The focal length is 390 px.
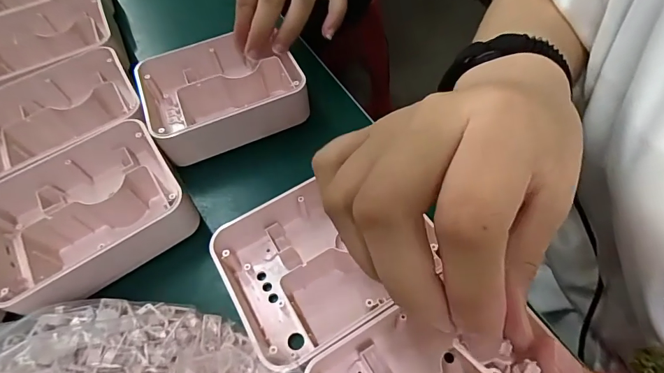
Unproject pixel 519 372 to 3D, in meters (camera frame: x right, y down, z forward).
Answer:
(0.052, 0.051, 0.107)

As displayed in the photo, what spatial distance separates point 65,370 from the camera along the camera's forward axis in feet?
0.704

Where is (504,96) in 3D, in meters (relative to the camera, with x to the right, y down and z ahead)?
(0.049, -0.026, 0.111)

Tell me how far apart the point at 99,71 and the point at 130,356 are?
0.256m

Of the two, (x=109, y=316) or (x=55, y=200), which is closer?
(x=109, y=316)

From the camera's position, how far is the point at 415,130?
0.114 m

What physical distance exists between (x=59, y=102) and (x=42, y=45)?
58mm

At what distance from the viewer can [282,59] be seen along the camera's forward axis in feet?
1.075

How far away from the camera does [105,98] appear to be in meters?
0.327

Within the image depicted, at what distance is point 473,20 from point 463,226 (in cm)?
134.4

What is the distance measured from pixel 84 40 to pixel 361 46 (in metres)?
0.687

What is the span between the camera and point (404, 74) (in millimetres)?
1154

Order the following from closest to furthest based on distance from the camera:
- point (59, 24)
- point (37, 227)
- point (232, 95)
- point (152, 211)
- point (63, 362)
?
point (63, 362), point (37, 227), point (152, 211), point (232, 95), point (59, 24)

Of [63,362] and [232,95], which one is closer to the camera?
[63,362]

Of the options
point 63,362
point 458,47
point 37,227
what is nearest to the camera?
point 63,362

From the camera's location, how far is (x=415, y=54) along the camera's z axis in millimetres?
1150

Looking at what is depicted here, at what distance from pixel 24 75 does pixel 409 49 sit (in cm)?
99.5

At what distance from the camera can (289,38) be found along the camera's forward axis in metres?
0.324

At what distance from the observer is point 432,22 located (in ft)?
3.793

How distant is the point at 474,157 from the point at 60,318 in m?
0.251

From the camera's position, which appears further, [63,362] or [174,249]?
[174,249]

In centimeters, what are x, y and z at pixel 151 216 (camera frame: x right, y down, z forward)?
(-13.8, 2.3, 29.9)

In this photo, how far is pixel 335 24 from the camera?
1.057 feet
